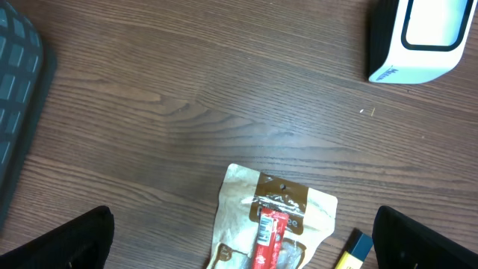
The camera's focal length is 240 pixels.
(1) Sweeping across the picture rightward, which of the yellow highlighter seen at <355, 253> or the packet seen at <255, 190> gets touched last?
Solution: The yellow highlighter
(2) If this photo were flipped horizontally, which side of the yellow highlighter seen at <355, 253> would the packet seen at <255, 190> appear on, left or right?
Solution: Right
